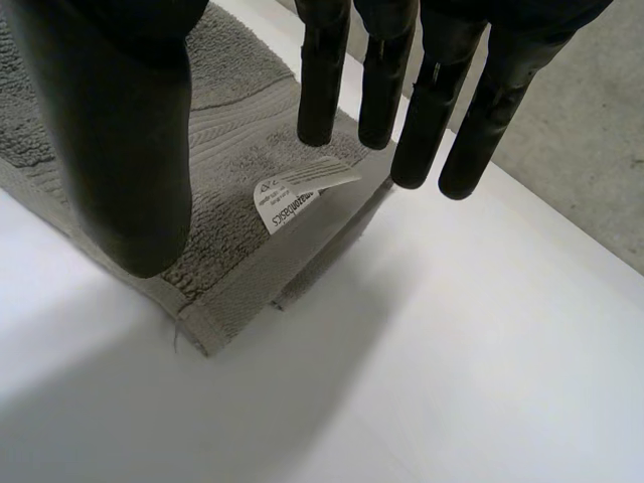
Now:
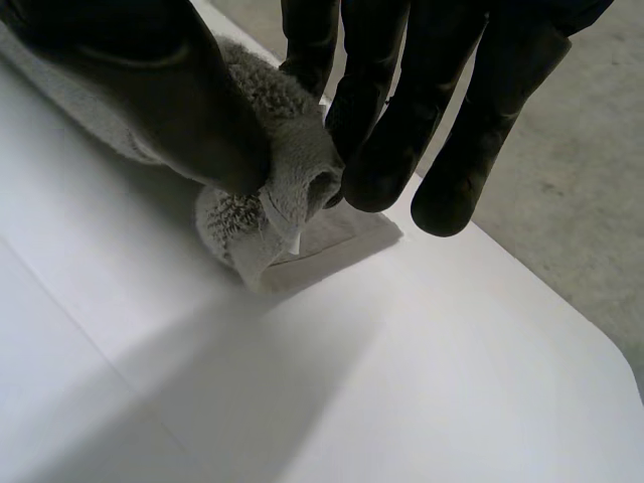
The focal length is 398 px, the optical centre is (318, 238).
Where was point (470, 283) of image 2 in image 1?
[570, 262]
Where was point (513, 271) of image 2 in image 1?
[601, 253]
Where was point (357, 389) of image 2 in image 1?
[510, 366]
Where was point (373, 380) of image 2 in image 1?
[521, 357]
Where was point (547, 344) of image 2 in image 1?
out of view
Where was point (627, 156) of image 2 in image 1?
out of view
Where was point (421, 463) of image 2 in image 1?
[596, 451]
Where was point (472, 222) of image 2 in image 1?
[547, 204]
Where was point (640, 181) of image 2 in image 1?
out of view
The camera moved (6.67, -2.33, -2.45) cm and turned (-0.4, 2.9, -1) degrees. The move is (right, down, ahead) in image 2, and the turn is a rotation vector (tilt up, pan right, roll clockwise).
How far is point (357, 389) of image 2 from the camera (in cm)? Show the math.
In image 1: (510, 366)
Lens distortion: small
With the camera's turn undone = (510, 366) rotated by (0.4, -2.9, 1) degrees = (483, 363)
Parallax in x = 483 − 357 = 126 px
Pixels from centre = 483 − 318 = 165 px
Depth = (focal length × move right − pixels from centre × move ahead) ÷ parallax = (398 × 6.67 − 165 × (-2.45)) ÷ 126 = (2654.66 − (-404.25)) ÷ 126 = 3058.91 ÷ 126 = 24.3 cm
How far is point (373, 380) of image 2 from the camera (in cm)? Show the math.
In image 1: (521, 357)
Lens distortion: small
With the camera's turn undone = (521, 357) rotated by (0.4, -2.9, 1) degrees = (494, 354)
Parallax in x = 494 − 373 = 121 px
Pixels from centre = 494 − 318 = 176 px
Depth = (focal length × move right − pixels from centre × move ahead) ÷ parallax = (398 × 6.67 − 176 × (-2.45)) ÷ 121 = (2654.66 − (-431.2)) ÷ 121 = 3085.86 ÷ 121 = 25.5 cm
